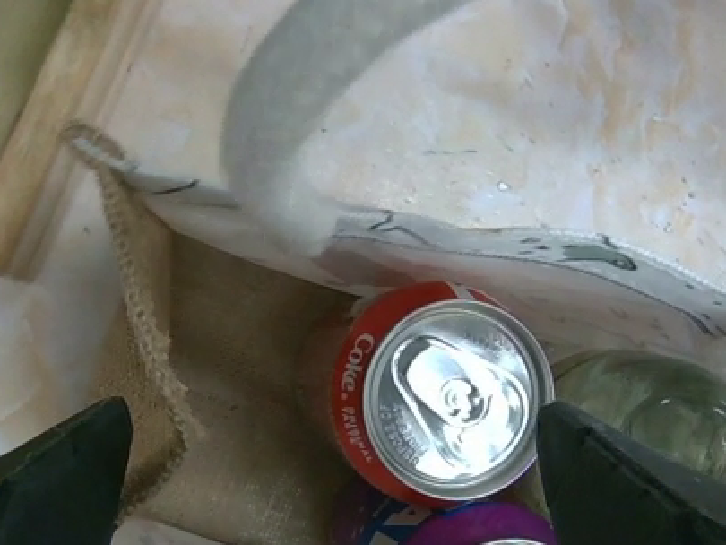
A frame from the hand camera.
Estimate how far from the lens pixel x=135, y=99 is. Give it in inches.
Around 11.4 in
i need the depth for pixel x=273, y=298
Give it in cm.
Around 29.1 cm
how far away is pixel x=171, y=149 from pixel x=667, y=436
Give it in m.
Around 0.213 m
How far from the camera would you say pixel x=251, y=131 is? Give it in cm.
Around 8.9 cm
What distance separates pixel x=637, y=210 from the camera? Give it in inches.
Around 13.1 in
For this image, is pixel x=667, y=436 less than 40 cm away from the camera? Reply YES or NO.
YES
